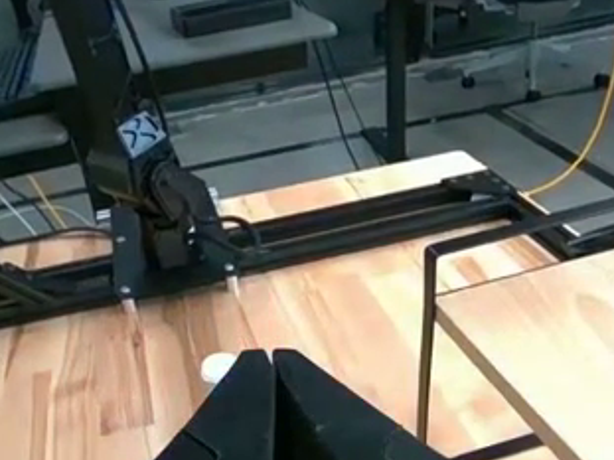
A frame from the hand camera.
point (613,85) depth estimate - 325.2 centimeters
camera-to-point (247,226) distance - 72.5 centimeters
camera depth of point (376,210) - 75.6 centimeters
point (474,409) compared to point (310,188), nearer - point (474,409)
point (362,439) distance from lens - 7.2 centimeters
point (474,409) distance from point (310,188) - 40.6 centimeters
